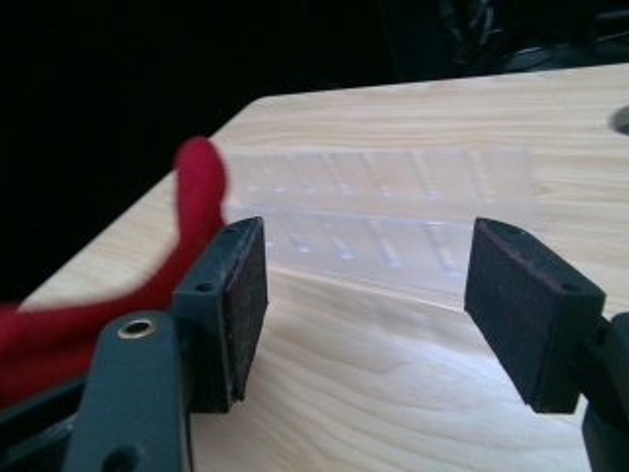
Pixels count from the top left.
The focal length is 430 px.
Question: Estimate the real-world distance between the surface at <388, 413> and the surface at <232, 54>. Answer in cm. Digits only.
Answer: 103.6

Question: What is the depth value of the surface at <541, 351>, in cm? Digits only.
Answer: 7.5

Question: i need the depth for the surface at <232, 54>
Answer in cm. Digits only.
Answer: 107.3

